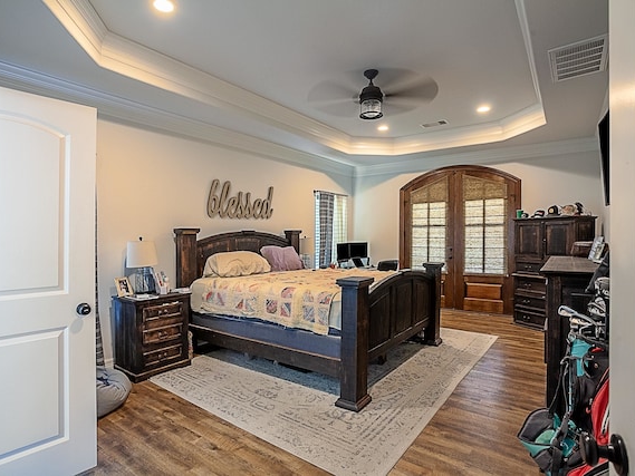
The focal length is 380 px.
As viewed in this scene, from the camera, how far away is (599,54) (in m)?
2.77

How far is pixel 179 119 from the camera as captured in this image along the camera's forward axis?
14.0 ft

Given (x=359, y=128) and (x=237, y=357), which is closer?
(x=237, y=357)

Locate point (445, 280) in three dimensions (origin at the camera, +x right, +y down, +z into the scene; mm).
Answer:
(2218, 734, 6607)

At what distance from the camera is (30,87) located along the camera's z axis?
3.18 m

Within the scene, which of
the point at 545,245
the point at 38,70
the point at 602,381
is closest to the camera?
the point at 602,381

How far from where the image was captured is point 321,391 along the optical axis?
3209mm

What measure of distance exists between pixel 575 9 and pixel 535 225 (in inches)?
146

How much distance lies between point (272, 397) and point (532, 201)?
16.3ft

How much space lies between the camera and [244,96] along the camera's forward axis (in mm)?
4139

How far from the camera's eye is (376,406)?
9.64 feet

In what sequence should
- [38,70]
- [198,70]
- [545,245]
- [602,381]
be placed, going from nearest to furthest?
[602,381] → [38,70] → [198,70] → [545,245]

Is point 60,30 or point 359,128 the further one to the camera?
point 359,128

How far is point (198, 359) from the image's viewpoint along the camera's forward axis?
3.98 m

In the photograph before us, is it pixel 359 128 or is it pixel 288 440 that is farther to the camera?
pixel 359 128

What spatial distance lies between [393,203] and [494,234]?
1850 millimetres

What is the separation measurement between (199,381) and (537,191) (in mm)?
5453

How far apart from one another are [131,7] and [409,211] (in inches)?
215

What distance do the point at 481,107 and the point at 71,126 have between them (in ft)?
14.5

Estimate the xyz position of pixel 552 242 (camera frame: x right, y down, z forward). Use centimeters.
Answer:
(319, 6, 521)

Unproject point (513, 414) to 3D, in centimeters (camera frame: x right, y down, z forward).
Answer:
(145, 130, 282)

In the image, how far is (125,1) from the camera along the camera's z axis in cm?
247

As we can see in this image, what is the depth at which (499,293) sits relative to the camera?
20.1ft
